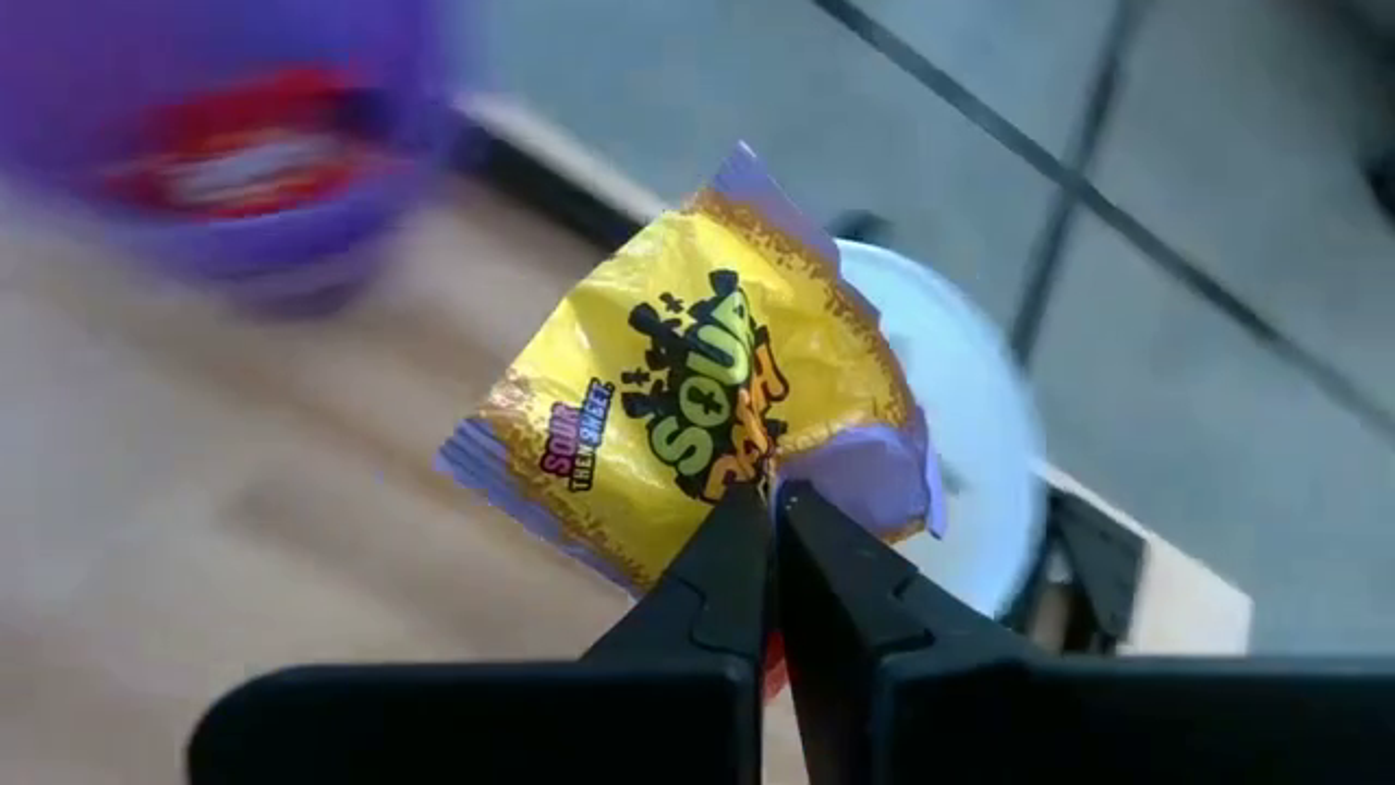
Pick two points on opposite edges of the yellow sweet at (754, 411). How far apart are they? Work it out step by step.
Real span ~ 6.8 cm
Endpoints: (582, 561), (875, 307)
Span in pixels = sqrt((875 - 582)**2 + (561 - 307)**2) = 388 px
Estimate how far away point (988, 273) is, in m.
1.614
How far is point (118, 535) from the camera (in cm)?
25.4
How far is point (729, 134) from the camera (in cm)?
144.6
